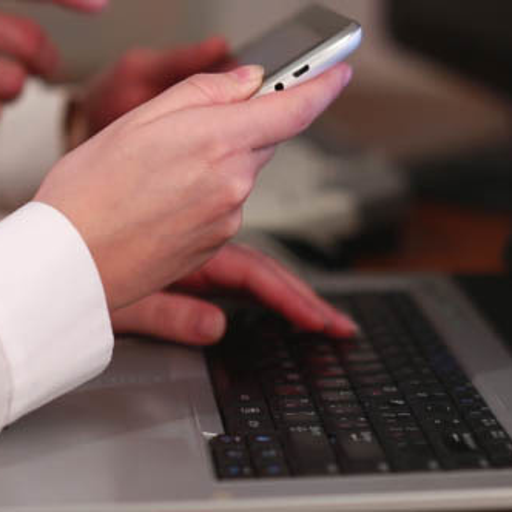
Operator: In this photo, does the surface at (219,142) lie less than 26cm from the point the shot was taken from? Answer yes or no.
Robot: no
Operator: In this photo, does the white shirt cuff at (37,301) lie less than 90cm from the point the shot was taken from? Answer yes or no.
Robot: yes
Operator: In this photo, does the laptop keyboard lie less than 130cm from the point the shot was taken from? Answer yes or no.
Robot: yes
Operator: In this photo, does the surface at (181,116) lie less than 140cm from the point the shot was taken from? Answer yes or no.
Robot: yes
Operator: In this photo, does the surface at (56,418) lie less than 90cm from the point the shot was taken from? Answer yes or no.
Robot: yes
